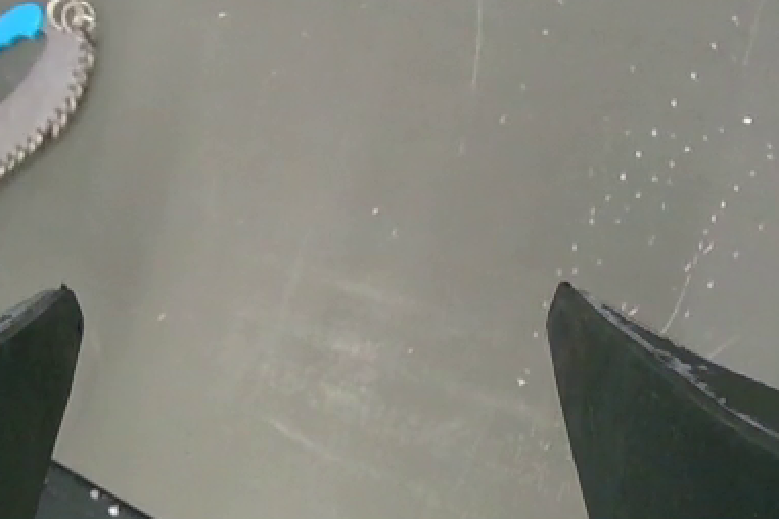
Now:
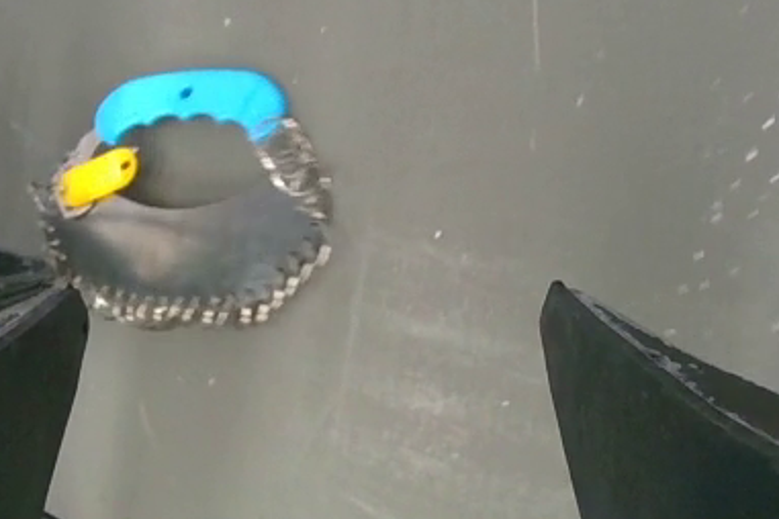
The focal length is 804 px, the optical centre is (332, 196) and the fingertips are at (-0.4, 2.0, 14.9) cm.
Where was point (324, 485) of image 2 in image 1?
[249, 407]
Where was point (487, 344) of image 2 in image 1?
[402, 302]
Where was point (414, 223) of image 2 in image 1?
[356, 201]
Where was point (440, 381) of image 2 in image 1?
[360, 329]
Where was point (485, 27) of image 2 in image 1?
[437, 52]
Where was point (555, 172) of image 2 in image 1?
[476, 173]
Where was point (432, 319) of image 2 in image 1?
[360, 278]
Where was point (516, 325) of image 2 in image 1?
[429, 290]
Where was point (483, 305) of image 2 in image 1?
[404, 271]
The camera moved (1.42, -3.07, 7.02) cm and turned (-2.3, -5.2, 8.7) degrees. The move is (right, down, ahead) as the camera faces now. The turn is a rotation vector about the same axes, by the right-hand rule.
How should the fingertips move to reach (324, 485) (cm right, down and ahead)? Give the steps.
Match in image 1: (249, 407)
Lens distortion: small
Corrected for the turn = (249, 407) rotated by (2.3, 5.2, -8.7) degrees = (352, 377)
Shift in y = 377 - 485 = -108 px
Pixels from centre = 377 - 196 = 181 px
Depth = (focal length * move down - pixels from centre * move ahead) / shift = (804 * (-3.07) - 181 * 7.02) / (-108) = (-2468.28 - 1270.62) / (-108) = -3738.9 / (-108) = 34.6 cm
Right of the camera = (x - centre x) * depth / focal length = (324 - 332) * 34.6 / 804 = -0.3 cm
Down from the camera = (y - centre y) * depth / focal length = (485 - 196) * 34.6 / 804 = 12.4 cm
From the fingertips = (right, down, depth) - fingertips = (-0.3, 12.4, 34.6) - (-0.4, 2.0, 14.9) = (0.1, 10.4, 19.7) cm
Between the fingers? no
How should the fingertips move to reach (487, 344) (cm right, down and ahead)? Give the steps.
Match in image 1: (402, 302)
Lens distortion: small
Corrected for the turn = (402, 302) rotated by (2.3, 5.2, -8.7) degrees = (489, 253)
Shift in y = 253 - 344 = -91 px
Pixels from centre = 253 - 196 = 57 px
Depth = (focal length * move down - pixels from centre * move ahead) / shift = (804 * (-3.07) - 57 * 7.02) / (-91) = (-2468.28 - 400.14) / (-91) = -2868.42 / (-91) = 31.5 cm
Right of the camera = (x - centre x) * depth / focal length = (487 - 332) * 31.5 / 804 = 6.1 cm
Down from the camera = (y - centre y) * depth / focal length = (344 - 196) * 31.5 / 804 = 5.8 cm
From the fingertips = (right, down, depth) - fingertips = (6.1, 5.8, 31.5) - (-0.4, 2.0, 14.9) = (6.5, 3.8, 16.6) cm
Between the fingers? no
